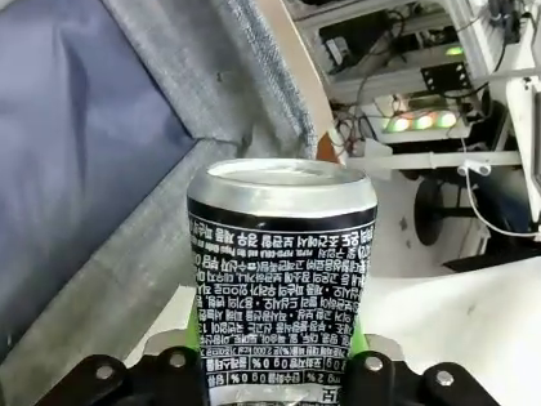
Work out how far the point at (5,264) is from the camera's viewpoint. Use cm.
Approx. 24.5 cm
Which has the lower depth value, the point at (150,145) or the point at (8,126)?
The point at (8,126)
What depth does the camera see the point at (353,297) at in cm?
Approx. 10.8 cm
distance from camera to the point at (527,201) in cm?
Approx. 165.6 cm
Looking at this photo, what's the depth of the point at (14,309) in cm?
Approx. 24.8 cm
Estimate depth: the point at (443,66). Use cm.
Approx. 138.9 cm
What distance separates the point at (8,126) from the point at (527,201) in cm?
Approx. 183.5 cm
